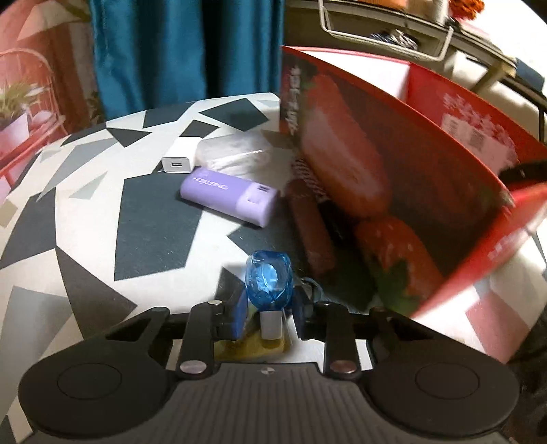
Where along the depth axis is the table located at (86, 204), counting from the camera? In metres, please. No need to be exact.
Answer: 0.24 metres
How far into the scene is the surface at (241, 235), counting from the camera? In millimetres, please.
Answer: 219 millimetres
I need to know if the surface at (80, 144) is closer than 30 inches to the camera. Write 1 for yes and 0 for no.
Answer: 1
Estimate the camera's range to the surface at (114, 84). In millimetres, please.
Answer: 385 millimetres
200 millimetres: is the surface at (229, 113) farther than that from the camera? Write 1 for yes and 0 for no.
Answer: 1
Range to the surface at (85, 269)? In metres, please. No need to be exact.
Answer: 0.18 metres
